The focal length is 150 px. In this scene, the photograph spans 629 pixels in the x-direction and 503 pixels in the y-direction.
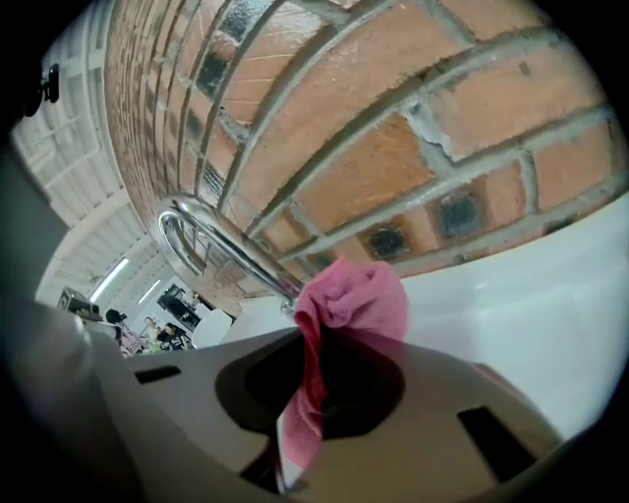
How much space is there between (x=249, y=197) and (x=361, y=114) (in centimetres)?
14.7

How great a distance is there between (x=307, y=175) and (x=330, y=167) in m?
0.023

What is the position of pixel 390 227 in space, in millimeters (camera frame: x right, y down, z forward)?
(66, -19, 118)

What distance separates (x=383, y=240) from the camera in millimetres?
129

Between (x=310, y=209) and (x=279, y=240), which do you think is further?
(x=279, y=240)

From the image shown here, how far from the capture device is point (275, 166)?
126mm

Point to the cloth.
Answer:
[350,304]

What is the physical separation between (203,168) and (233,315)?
1773 millimetres

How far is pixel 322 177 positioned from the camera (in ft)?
0.380

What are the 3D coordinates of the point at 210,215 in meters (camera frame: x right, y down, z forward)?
(-0.075, -0.024, 0.094)

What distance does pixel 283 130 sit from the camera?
100 mm

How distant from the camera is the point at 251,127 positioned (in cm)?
10.7

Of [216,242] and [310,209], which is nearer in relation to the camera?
[216,242]

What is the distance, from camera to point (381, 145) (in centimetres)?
8.3

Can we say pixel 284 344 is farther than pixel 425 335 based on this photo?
No

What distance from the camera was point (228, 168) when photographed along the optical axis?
150 mm

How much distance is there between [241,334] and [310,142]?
1.804ft

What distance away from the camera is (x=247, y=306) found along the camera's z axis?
492 millimetres
